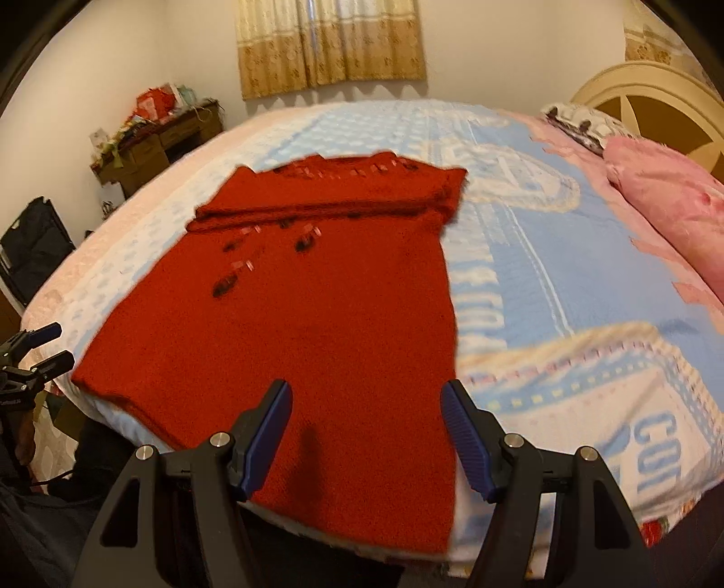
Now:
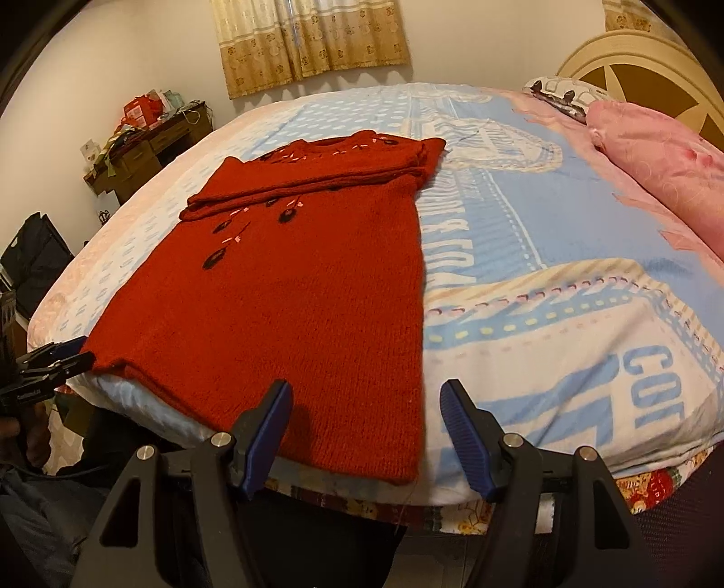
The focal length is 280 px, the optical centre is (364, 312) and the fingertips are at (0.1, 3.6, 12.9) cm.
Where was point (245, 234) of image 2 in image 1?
[258, 259]
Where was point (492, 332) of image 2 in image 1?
[521, 404]
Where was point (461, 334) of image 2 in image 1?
[493, 405]
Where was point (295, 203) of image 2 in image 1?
[313, 229]
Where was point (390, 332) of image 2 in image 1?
[419, 399]
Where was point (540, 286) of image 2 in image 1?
[567, 354]
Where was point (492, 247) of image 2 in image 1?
[521, 304]
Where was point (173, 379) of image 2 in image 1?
[180, 425]
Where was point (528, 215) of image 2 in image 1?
[552, 265]
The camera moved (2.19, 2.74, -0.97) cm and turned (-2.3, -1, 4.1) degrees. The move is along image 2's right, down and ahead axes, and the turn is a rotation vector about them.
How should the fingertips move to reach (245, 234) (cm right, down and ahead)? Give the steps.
Match in image 1: (258, 259)
Lens distortion: too large to triangulate
Estimated depth ~ 26.8 cm
Right of the camera ~ -12.5 cm
Down from the camera ~ -8.2 cm
From the fingertips = (right, down, depth) - fingertips = (-12.5, -8.2, 26.8) - (0.1, 3.6, 12.9) = (-12.6, -11.8, 13.9) cm
If I closed now, would that point be between the fingertips? no
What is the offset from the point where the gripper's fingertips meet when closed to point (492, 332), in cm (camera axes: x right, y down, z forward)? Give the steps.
Match in image 1: (521, 404)
Lens distortion: too large to triangulate
Estimated depth ~ 13.6 cm
Right of the camera ~ 6.7 cm
Down from the camera ~ 1.1 cm
From the fingertips = (right, down, depth) - fingertips = (6.7, 1.1, 13.6) - (0.1, 3.6, 12.9) = (6.6, -2.5, 0.7) cm
If I closed now, would that point be between the fingertips? no
